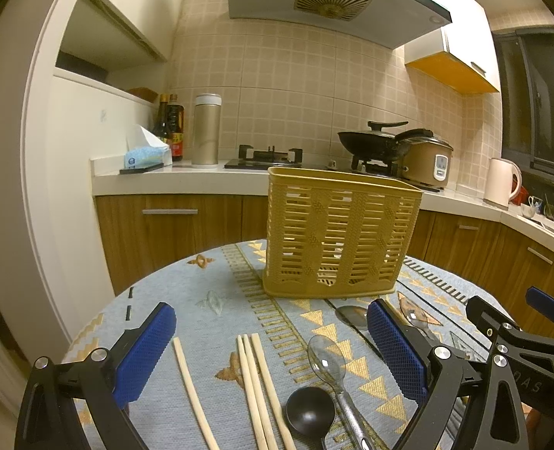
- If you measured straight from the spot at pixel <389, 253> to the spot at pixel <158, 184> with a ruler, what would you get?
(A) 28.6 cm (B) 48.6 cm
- (B) 48.6 cm
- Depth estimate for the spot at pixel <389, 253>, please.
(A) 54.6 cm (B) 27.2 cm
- (B) 27.2 cm
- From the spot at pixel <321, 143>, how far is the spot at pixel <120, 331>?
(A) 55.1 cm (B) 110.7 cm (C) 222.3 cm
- (B) 110.7 cm
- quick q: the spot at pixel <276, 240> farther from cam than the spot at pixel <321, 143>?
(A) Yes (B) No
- (B) No
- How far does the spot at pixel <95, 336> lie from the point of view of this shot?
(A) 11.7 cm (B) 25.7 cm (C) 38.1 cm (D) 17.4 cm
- (D) 17.4 cm
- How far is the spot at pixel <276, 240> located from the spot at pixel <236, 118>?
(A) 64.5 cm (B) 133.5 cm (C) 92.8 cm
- (C) 92.8 cm
